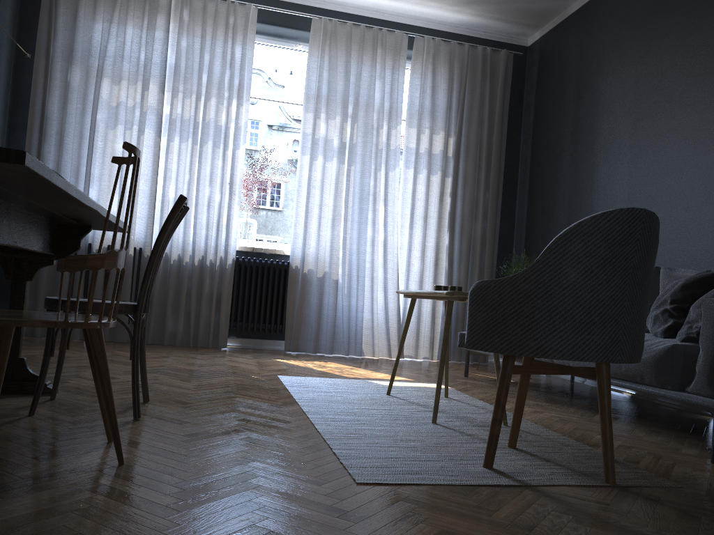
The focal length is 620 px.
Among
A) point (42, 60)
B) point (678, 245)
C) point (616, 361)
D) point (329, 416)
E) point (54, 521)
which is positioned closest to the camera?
point (54, 521)

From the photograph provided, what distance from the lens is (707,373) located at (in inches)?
87.9

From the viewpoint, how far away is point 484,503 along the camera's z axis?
1544mm

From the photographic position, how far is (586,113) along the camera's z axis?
4.74 m

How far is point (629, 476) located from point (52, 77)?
4708 mm

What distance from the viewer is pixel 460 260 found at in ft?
17.7

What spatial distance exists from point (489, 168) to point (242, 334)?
2580 millimetres

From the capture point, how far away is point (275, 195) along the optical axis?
5410 mm

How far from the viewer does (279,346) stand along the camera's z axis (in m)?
5.17

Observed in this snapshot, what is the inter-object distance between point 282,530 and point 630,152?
149 inches

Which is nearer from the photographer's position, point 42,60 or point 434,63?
point 42,60

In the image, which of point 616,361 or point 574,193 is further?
point 574,193

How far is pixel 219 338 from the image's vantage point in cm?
487

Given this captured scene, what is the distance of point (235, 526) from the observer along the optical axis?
4.15 feet

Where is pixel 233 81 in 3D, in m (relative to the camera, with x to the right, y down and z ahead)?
(-0.98, -1.56, 4.92)

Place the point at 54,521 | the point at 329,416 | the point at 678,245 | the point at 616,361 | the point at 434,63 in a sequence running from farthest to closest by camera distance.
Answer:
the point at 434,63 > the point at 678,245 > the point at 329,416 > the point at 616,361 > the point at 54,521

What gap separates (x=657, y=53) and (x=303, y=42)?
9.57ft

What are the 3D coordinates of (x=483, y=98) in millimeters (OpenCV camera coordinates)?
(1115, -1577, 5449)

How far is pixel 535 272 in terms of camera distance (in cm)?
180

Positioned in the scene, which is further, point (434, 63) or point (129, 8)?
point (434, 63)

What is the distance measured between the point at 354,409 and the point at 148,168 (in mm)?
3034

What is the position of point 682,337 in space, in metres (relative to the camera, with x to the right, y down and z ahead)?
(1.31, 0.24, 2.49)

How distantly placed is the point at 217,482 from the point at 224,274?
11.3 ft
